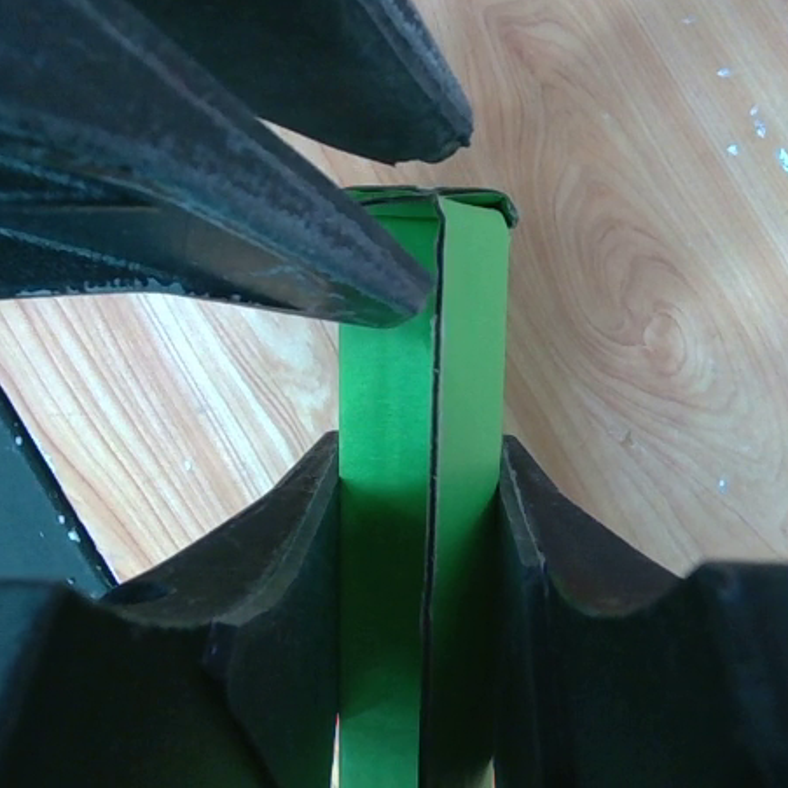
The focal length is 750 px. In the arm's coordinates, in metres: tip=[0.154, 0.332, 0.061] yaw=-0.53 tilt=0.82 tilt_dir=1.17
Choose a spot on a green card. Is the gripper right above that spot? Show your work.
Green card: at (420, 367)
Spot straight below the gripper: (421, 420)
Error right in the image ≈ 0.015 m
Error up in the image ≈ 0.020 m
Image right, in the arm's axes = (cos(yaw), sin(yaw)) = (cos(-0.53), sin(-0.53)) = (0.863, -0.506)
Image up, in the arm's axes = (-sin(yaw), cos(yaw)) = (0.506, 0.863)
Move = error right * image right + error up * image up = 0.015 * (0.863, -0.506) + 0.020 * (0.506, 0.863) = (0.023, 0.010) m
New position = tip + move = (0.154, 0.332) + (0.023, 0.010) = (0.177, 0.342) m
Length of the move = sqrt(0.023^2 + 0.010^2) = 0.025 m
Lined up (within 0.02 m)? 0.025 >= 0.02, so no
